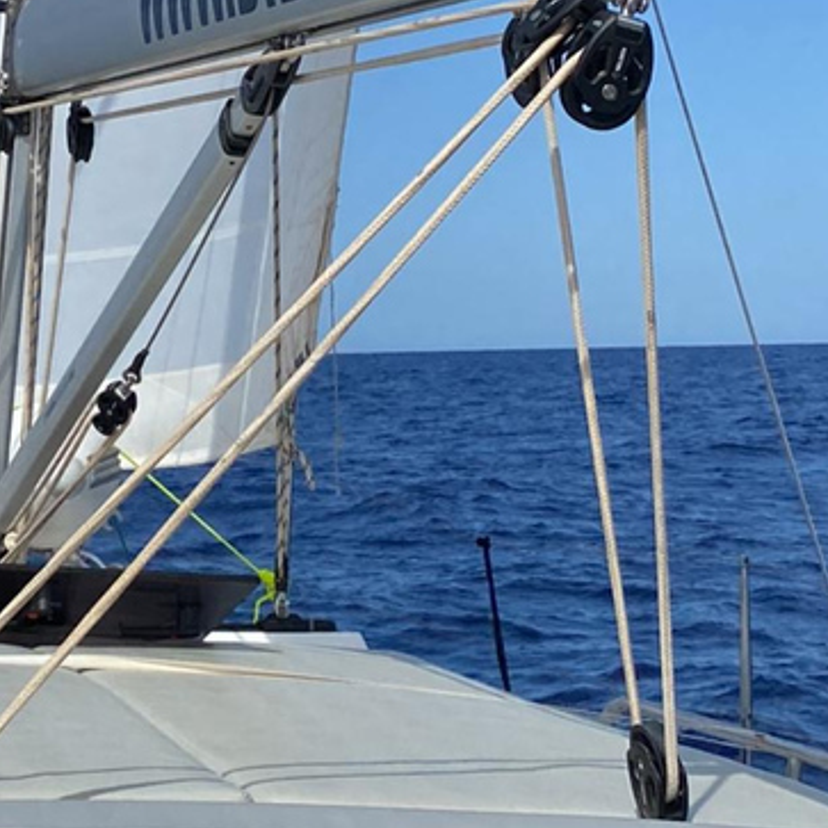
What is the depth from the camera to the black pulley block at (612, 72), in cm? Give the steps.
Edges: (606, 13), (606, 132)
Actual size across the view ~ 12.6 cm
Size in pixels = 132 - 13 = 119 px
Focal length ~ 1610 px
Distance = focal length * actual size / size in pixels = 1610 * 12.6 / 119 = 170.5 cm
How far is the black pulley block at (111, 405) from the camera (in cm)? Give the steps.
Edges: (114, 380), (114, 437)
Actual size across the view ~ 11.8 cm
Size in pixels = 437 - 380 = 57 px
Distance = focal length * actual size / size in pixels = 1610 * 11.8 / 57 = 333.3 cm
